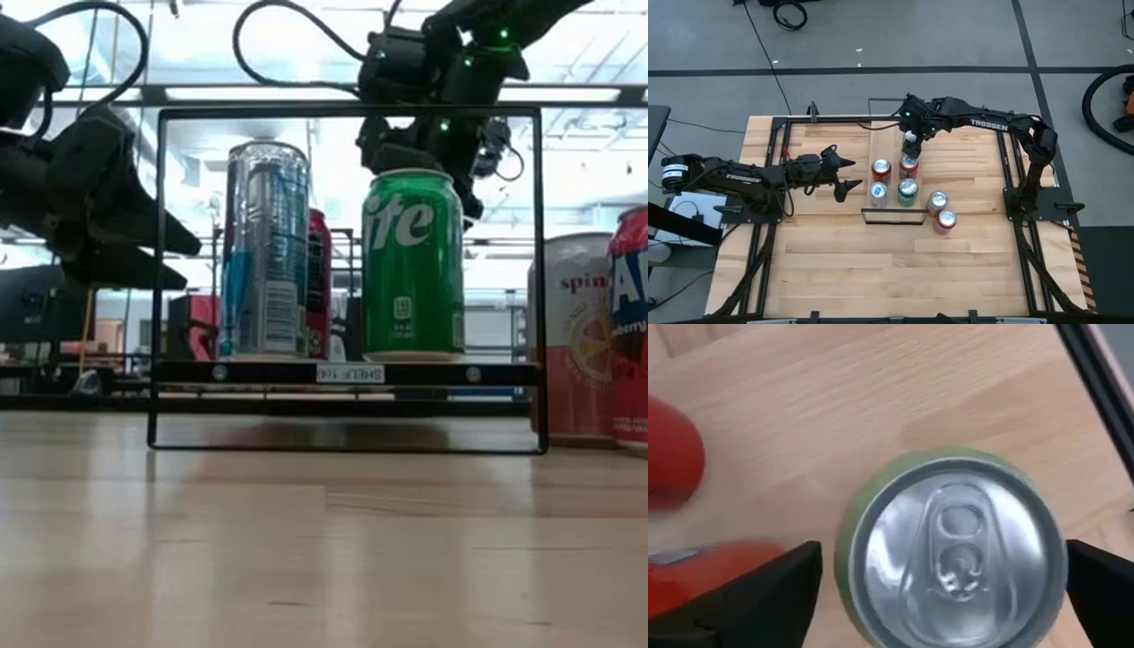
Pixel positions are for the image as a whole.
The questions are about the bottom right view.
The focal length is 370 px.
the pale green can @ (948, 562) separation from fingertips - 20 mm
